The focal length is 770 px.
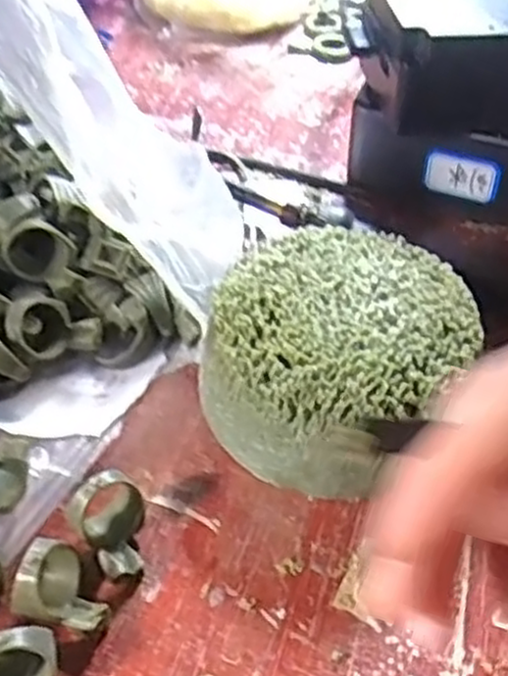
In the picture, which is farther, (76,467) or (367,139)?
(367,139)

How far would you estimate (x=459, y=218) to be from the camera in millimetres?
395

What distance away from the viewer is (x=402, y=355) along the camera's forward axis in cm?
27.1

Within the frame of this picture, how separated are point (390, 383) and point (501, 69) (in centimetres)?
17.0

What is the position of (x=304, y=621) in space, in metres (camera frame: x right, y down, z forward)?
(0.017, 0.094, 0.252)

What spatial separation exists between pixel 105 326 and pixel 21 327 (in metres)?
0.03

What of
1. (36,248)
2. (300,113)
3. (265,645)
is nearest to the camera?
(265,645)

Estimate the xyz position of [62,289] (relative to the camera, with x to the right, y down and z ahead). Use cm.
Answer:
(-7.6, -1.9, 32.5)

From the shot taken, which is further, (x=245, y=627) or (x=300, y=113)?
(x=300, y=113)

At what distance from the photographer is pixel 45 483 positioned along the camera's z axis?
0.29m

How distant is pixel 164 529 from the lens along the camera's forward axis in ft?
0.92

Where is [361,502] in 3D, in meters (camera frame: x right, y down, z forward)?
(0.040, 0.061, 0.281)

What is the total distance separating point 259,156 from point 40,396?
194mm

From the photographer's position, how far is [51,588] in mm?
254

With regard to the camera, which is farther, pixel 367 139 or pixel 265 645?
pixel 367 139

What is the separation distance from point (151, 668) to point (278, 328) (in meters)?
0.12

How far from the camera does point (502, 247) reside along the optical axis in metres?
0.39

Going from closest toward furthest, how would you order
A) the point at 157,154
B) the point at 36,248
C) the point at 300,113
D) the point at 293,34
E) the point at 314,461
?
the point at 314,461 → the point at 157,154 → the point at 36,248 → the point at 300,113 → the point at 293,34

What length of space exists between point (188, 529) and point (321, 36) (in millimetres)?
370

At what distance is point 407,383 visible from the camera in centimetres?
26.5

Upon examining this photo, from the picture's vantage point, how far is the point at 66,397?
0.32m

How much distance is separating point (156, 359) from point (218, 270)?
50 millimetres

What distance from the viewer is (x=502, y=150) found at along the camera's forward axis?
14.37 inches
